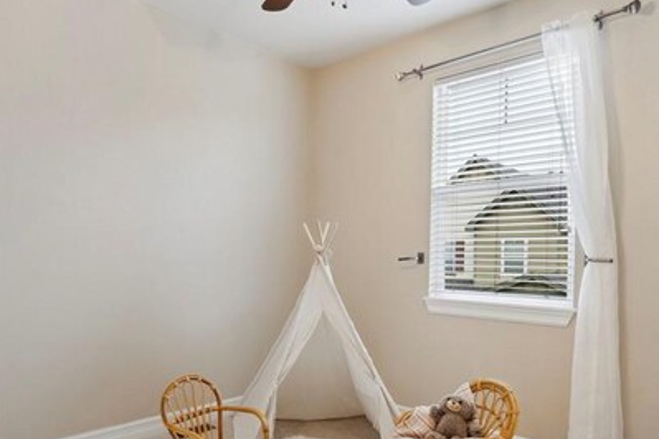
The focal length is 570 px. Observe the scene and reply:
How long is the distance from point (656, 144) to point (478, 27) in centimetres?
126

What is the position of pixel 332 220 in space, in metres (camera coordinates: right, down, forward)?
(0.02, 0.01, 4.33)

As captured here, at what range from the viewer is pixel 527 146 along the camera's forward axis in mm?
3332

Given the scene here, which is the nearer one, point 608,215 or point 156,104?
point 608,215

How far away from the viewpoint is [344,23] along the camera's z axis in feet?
12.2

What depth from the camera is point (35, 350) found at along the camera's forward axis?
2.83 meters

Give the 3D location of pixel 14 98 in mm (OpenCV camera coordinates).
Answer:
(-1585, -607, 2811)

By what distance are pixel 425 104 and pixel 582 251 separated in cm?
137

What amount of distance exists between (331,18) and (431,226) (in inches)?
57.2

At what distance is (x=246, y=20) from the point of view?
3667 millimetres

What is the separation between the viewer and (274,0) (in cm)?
252

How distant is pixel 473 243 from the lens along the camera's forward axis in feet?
11.7

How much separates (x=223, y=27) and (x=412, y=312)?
7.35ft

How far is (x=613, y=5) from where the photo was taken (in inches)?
120

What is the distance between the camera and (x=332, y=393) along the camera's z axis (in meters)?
3.66

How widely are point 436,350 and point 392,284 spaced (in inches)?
21.6

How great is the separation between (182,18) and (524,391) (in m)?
3.03

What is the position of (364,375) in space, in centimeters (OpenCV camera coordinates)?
(20, 89, 320)

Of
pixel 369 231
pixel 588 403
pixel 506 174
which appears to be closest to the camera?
pixel 588 403

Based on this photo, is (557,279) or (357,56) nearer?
(557,279)

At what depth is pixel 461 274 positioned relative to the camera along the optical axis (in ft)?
11.8

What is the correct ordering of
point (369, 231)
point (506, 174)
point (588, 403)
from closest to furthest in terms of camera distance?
point (588, 403), point (506, 174), point (369, 231)

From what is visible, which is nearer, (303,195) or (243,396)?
(243,396)
